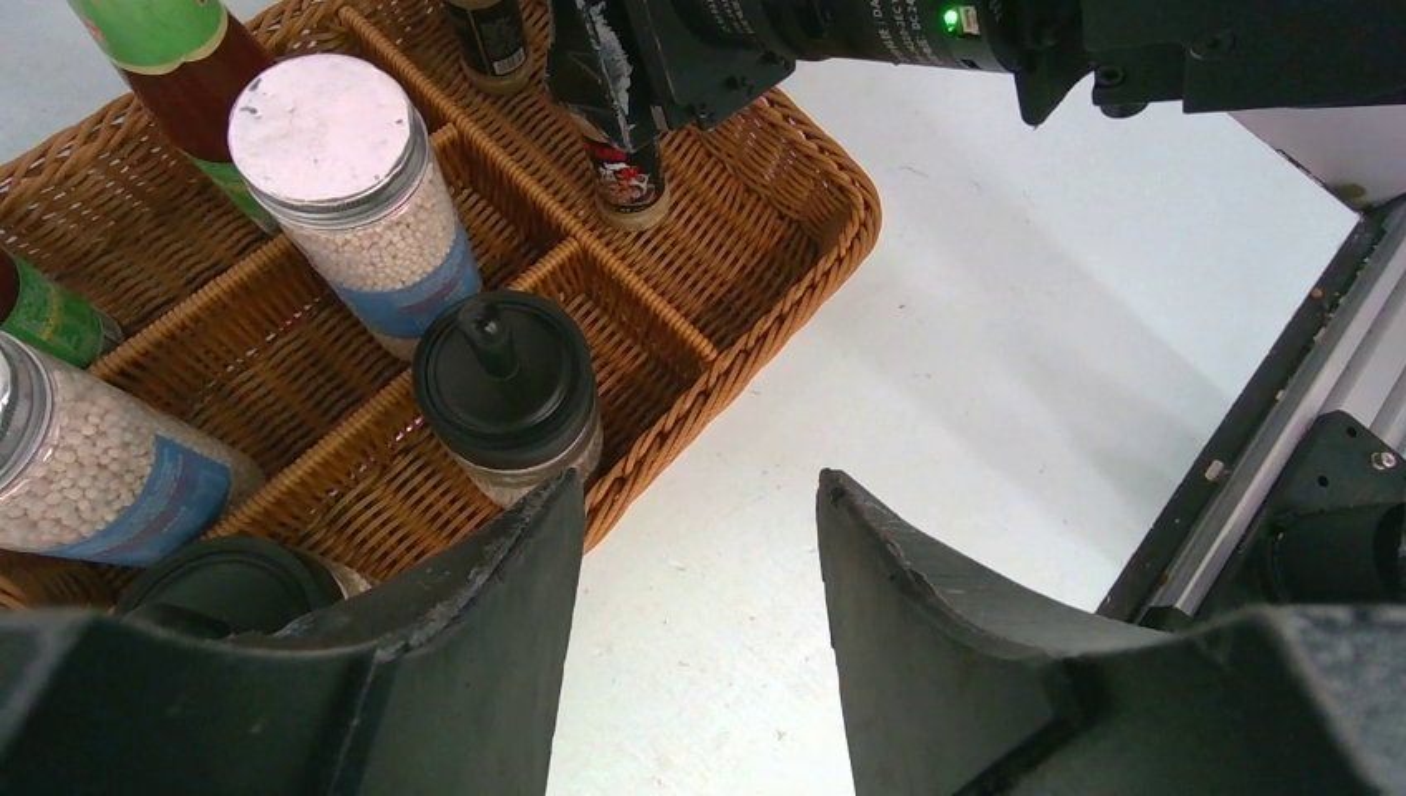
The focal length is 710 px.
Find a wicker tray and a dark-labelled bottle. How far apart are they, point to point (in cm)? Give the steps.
Wicker tray: pixel (251, 355), depth ≈ 34.5 cm
Dark-labelled bottle: pixel (183, 50), depth ≈ 24.3 cm
Difference across the image ≈ 10.7 cm
Depth difference = 34.5 - 24.3 = 10.2 cm
Straight-line distance = sqrt(difference across the image^2 + depth difference^2) = sqrt(10.7^2 + 10.2^2) = 14.8 cm
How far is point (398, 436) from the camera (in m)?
0.337
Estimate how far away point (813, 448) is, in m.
0.379
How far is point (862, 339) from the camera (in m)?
0.401
